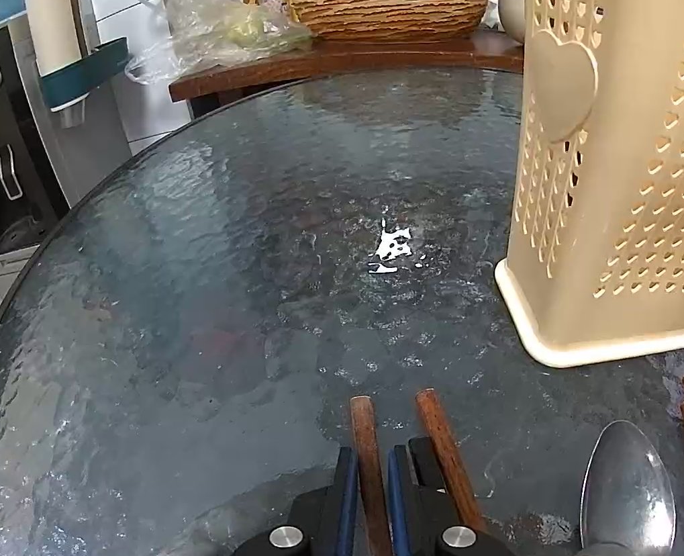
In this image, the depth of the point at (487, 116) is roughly 35 centimeters.
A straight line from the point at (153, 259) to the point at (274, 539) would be 19 centimeters long.
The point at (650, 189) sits 9 centimeters from the camera.
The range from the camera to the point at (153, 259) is 23 centimeters.
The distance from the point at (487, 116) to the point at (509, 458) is 32 centimeters.
